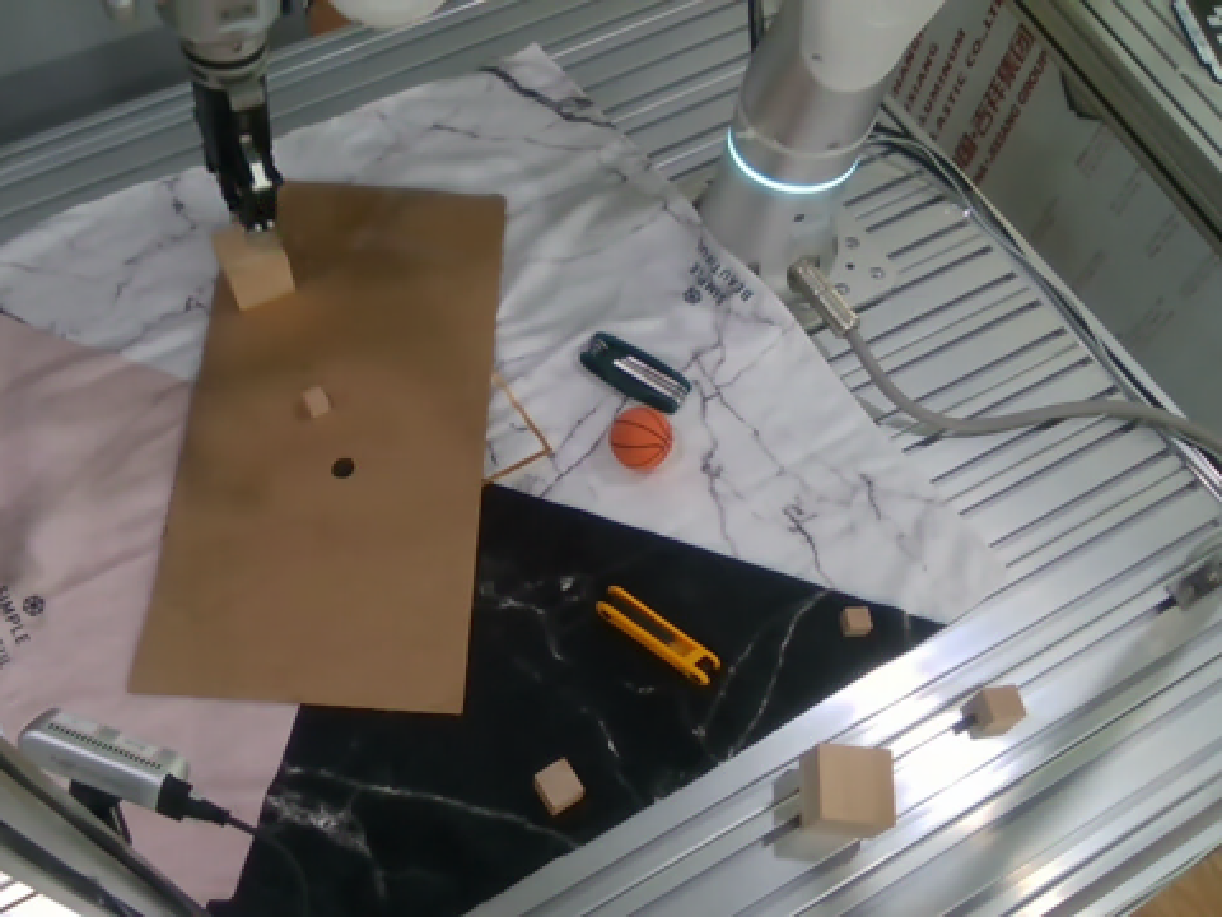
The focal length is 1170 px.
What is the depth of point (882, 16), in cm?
90.3
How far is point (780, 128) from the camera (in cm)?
102.7
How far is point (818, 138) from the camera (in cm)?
102.3
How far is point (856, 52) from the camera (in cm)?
93.4
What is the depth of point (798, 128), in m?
1.02
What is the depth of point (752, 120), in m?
1.05
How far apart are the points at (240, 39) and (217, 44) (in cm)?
1.8
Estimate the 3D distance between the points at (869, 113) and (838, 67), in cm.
8.4
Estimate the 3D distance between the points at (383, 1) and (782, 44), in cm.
36.8
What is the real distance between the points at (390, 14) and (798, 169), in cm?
43.7
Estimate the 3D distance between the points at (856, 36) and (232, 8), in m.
0.48
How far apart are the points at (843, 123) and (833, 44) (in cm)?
10.0
